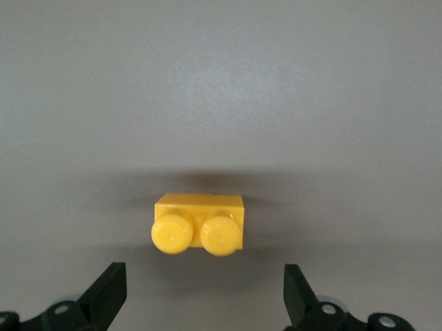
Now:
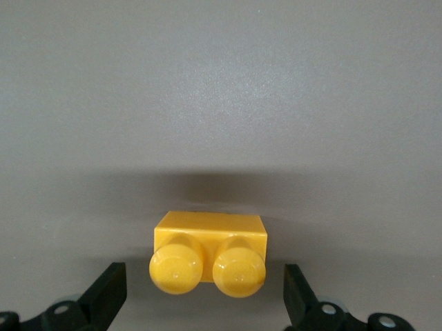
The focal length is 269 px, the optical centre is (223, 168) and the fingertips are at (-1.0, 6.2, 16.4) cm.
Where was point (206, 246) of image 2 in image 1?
[196, 217]
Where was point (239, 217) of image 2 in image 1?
[224, 197]
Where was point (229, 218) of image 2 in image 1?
[215, 197]
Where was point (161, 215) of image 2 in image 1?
[160, 197]
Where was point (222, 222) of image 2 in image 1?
[209, 200]
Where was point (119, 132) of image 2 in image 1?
[125, 129]
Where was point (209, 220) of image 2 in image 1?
[199, 199]
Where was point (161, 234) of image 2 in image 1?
[160, 208]
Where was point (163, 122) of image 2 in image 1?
[160, 119]
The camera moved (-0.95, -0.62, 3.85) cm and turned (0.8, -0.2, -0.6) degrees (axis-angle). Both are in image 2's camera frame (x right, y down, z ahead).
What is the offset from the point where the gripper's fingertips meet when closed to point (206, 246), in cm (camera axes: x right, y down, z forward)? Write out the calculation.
Same point in image 1: (196, 217)
Lens distortion: small
Corrected for the turn = (196, 217) rotated by (-0.8, 0.2, 0.6) degrees = (196, 221)
Shift in y = 221 - 246 = -25 px
Pixels from centre = 221 - 168 = 53 px
Depth = (focal length · move down - pixels from centre · move ahead) / shift = (269 · (-0.62) - 53 · 3.85) / (-25) = (-166.78 - 204.05) / (-25) = -370.83 / (-25) = 14.8 cm
Right of the camera = (x - centre x) · depth / focal length = (206 - 223) · 14.8 / 269 = -0.9 cm
Down from the camera = (y - centre y) · depth / focal length = (246 - 168) · 14.8 / 269 = 4.3 cm
From the fingertips = (right, down, depth) - fingertips = (-0.9, 4.3, 14.8) - (-1.0, 6.2, 16.4) = (0.1, -1.9, -1.6) cm
Would closing now pinch that exact spot? no
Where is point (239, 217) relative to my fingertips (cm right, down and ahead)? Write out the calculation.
Same point in image 1: (224, 197)
Lens distortion: small
Corrected for the turn = (224, 197) rotated by (-0.8, 0.2, 0.6) degrees = (225, 201)
Shift in y = 201 - 217 = -16 px
Pixels from centre = 201 - 168 = 33 px
Depth = (focal length · move down - pixels from centre · move ahead) / shift = (269 · (-0.62) - 33 · 3.85) / (-16) = (-166.78 - 127.05) / (-16) = -293.83 / (-16) = 18.4 cm
Right of the camera = (x - centre x) · depth / focal length = (239 - 223) · 18.4 / 269 = 1.1 cm
Down from the camera = (y - centre y) · depth / focal length = (217 - 168) · 18.4 / 269 = 3.4 cm
From the fingertips = (right, down, depth) - fingertips = (1.1, 3.4, 18.4) - (-1.0, 6.2, 16.4) = (2.1, -2.8, 2.0) cm
Would closing now pinch that exact spot? no
